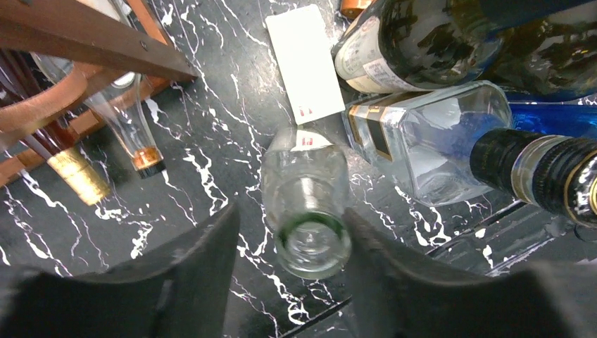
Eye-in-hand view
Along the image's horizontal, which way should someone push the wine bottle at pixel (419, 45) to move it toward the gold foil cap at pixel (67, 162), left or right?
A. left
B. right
A
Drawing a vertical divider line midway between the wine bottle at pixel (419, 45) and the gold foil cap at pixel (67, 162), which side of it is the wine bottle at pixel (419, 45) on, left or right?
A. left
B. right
B
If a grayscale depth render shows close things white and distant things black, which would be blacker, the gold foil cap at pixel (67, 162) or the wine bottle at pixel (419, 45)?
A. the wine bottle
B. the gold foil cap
B
